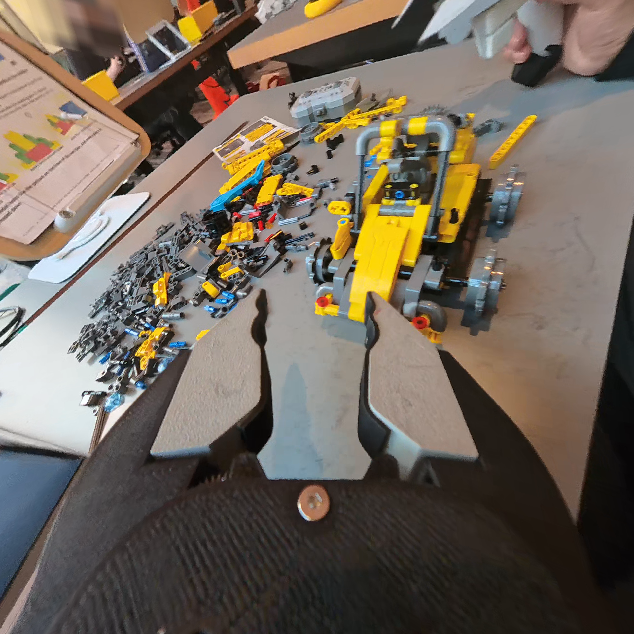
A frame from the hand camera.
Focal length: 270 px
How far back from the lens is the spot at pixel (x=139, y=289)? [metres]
0.310 metres.

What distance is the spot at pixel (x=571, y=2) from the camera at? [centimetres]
21.2 centimetres.

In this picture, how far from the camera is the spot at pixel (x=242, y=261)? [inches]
11.1 inches.

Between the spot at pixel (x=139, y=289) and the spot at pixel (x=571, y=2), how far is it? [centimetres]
47.4 centimetres.

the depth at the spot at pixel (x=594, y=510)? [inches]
5.0 inches.

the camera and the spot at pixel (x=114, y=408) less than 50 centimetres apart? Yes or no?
Yes.

